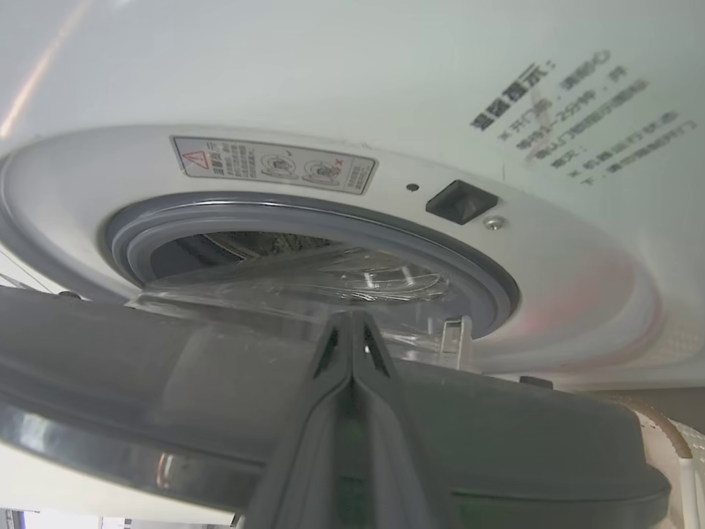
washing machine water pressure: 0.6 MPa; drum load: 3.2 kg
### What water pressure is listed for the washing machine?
The listed water pressure is 0.6 MPa.

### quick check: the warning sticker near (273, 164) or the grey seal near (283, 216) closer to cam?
warning sticker

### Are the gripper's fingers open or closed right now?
The gripper looks closed, with its fingertips together.

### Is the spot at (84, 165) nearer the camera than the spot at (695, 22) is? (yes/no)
no

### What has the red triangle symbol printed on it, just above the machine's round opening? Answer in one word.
Sticker

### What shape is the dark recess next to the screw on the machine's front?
Roughly rectangular

